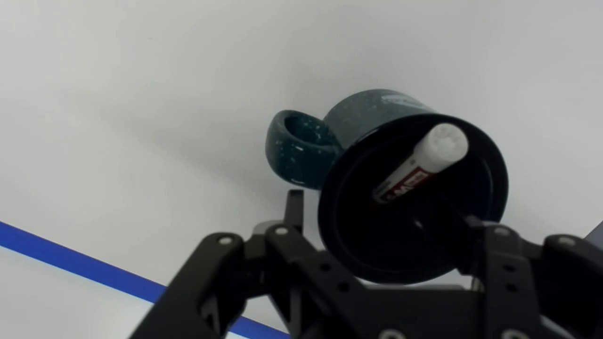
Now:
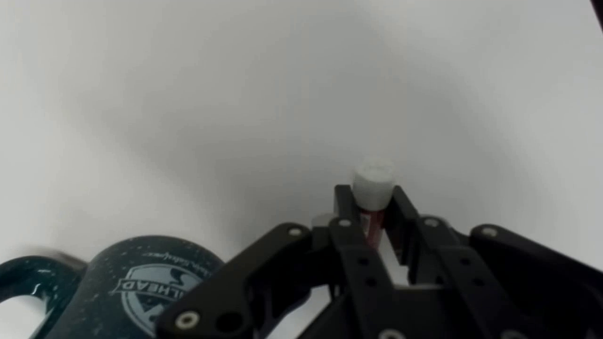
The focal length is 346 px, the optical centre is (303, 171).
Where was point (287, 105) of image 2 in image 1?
out of view
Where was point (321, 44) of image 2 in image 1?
out of view
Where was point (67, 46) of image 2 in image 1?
out of view
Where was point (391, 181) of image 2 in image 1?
moved
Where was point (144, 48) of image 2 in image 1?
out of view
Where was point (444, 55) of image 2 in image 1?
out of view
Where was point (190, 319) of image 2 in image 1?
on the gripper
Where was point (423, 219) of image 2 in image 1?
on the gripper
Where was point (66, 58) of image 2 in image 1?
out of view
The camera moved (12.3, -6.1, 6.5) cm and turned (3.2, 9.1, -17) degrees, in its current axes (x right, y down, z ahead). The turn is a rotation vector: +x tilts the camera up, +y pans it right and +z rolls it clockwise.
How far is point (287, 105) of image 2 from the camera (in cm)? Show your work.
Match in image 1: out of view, so can't triangulate
Depth by eye ≈ 17.5 cm
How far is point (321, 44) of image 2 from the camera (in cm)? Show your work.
Match in image 1: out of view, so can't triangulate
Depth by eye ≈ 16.5 cm
